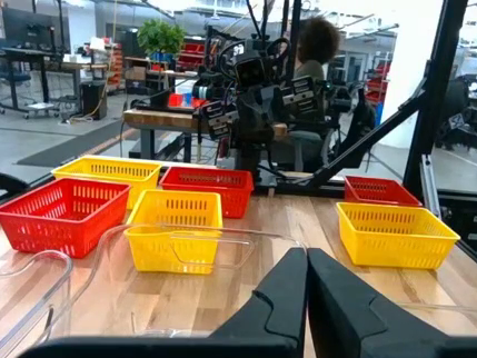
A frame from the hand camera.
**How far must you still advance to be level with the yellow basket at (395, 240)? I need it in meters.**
0.355 m

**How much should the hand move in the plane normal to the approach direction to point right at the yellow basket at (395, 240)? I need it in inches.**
5.9 in to the right, 6.5 in down

